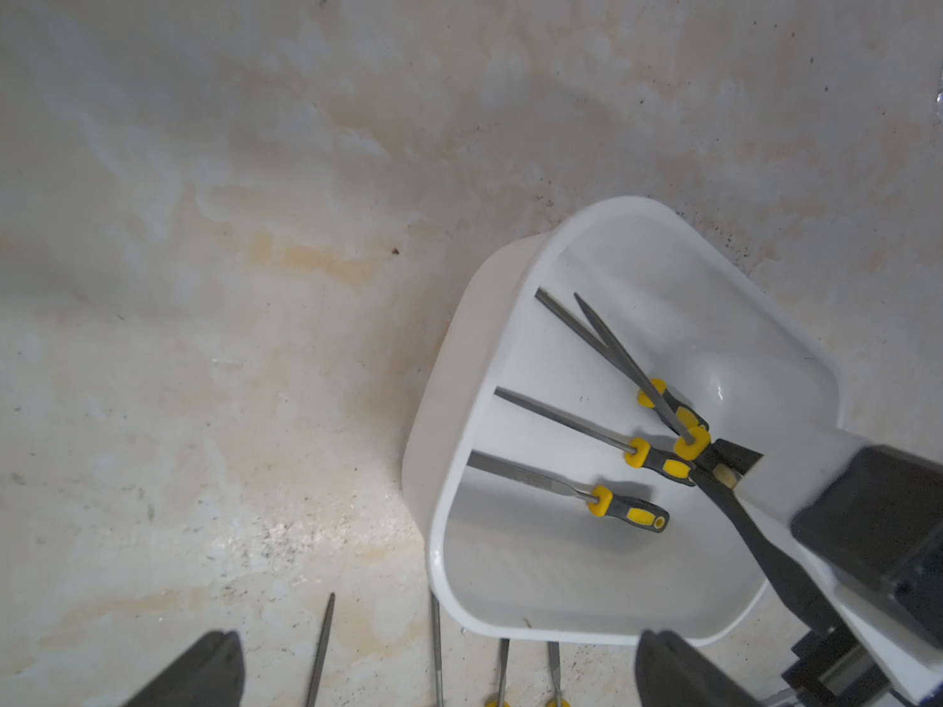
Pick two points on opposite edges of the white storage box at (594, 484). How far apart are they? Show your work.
Real size ≈ 16.1 cm
Edges: (524, 638), (705, 241)
Apparent size = √((705 − 524)² + (638 − 241)²) = 436 px
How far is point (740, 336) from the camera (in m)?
0.23
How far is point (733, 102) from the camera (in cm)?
23.2
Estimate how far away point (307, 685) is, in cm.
21.9
